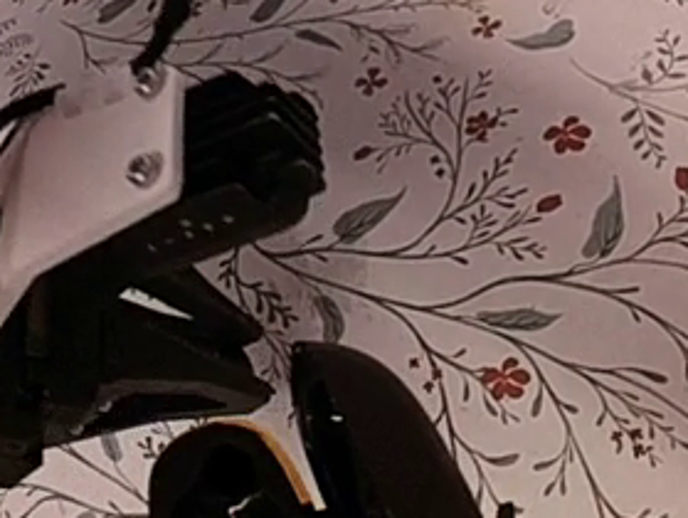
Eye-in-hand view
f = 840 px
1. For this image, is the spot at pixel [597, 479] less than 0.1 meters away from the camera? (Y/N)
N
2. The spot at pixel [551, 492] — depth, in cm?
26 centimeters.
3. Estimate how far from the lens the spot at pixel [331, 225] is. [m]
I'd say 0.33 meters.
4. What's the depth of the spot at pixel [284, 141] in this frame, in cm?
Around 18 centimeters.
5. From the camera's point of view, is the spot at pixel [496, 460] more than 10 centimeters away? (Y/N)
Y
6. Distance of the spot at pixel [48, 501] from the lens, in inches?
Roughly 13 inches from the viewpoint.
